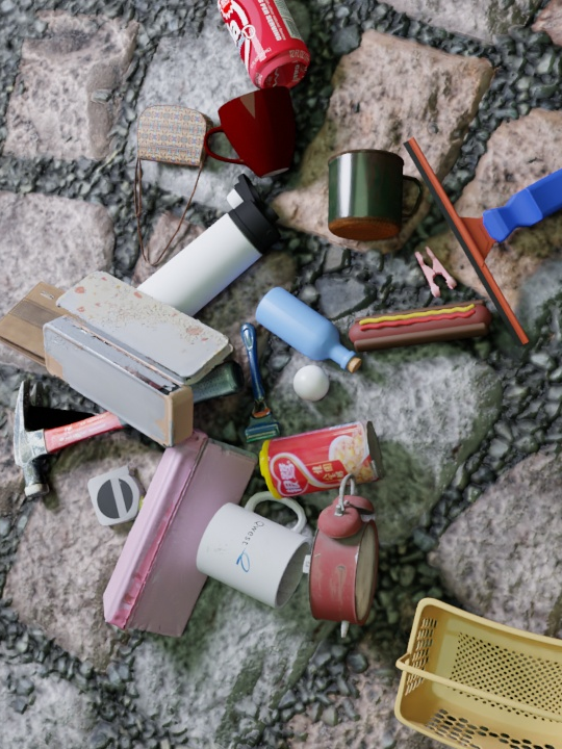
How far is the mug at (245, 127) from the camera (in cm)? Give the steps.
Edges: (205, 135), (295, 135)
True size across the line of sight ≈ 10.5 cm
Apparent size = 295 - 205 = 90 px
Focal length ≈ 950 px
Distance from the camera = focal length * true size / apparent size = 950 * 10.5 / 90 = 110.8 cm
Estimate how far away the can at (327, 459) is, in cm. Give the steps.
Edges: (259, 471), (379, 447)
True size across the line of sight ≈ 13.3 cm
Apparent size = sqrt((379 - 259)^2 + (471 - 447)^2) = 122 px
Distance from the camera = focal length * true size / apparent size = 950 * 13.3 / 122 = 103.6 cm
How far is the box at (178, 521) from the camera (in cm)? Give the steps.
Edges: (216, 440), (133, 629)
True size across the line of sight ≈ 23.5 cm
Apparent size = sqrt((216 - 133)^2 + (629 - 440)^2) = 206 px
Distance from the camera = focal length * true size / apparent size = 950 * 23.5 / 206 = 108.4 cm
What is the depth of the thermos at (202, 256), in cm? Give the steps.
Edges: (251, 183), (148, 296)
True size across the line of sight ≈ 18.1 cm
Apparent size = sqrt((251 - 148)^2 + (296 - 183)^2) = 153 px
Distance from the camera = focal length * true size / apparent size = 950 * 18.1 / 153 = 112.4 cm
